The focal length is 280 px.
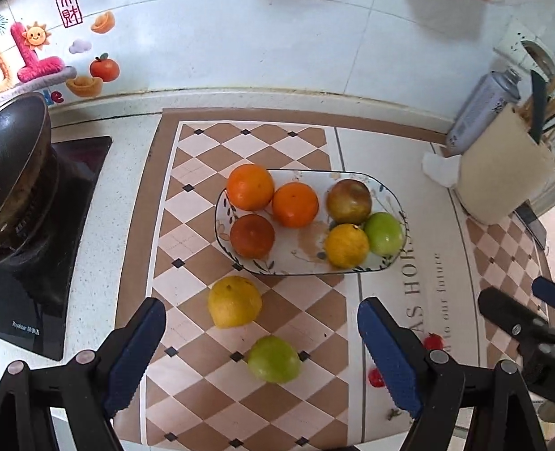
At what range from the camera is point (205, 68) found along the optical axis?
402 millimetres

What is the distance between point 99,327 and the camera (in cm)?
29.8

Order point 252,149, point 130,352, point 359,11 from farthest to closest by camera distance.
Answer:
point 252,149 > point 359,11 > point 130,352

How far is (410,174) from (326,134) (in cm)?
17.3

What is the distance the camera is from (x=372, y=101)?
47.6 centimetres

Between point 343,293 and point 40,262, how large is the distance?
0.470m

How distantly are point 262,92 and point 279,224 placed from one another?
24.6 centimetres

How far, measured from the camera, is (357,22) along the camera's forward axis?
12.79 inches

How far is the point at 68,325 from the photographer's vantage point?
0.950ft

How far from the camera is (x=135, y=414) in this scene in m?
0.256

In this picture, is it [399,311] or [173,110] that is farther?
[173,110]

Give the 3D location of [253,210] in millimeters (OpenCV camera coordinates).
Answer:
(-31, -20, 360)

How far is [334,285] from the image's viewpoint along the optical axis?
36.3cm

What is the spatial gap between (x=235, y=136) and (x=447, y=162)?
1.372 ft

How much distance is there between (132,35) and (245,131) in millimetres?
265

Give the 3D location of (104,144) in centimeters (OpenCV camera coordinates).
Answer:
(-31.8, -15.1, 41.8)

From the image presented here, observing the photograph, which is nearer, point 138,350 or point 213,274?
point 138,350

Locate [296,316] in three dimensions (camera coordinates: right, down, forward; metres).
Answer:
(0.025, 0.116, 0.340)

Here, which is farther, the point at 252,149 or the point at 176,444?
the point at 252,149

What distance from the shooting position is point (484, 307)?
0.408 feet

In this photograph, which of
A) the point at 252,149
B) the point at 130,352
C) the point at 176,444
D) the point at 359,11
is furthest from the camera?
the point at 252,149

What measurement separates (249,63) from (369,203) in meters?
0.298

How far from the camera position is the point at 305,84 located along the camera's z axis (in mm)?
448
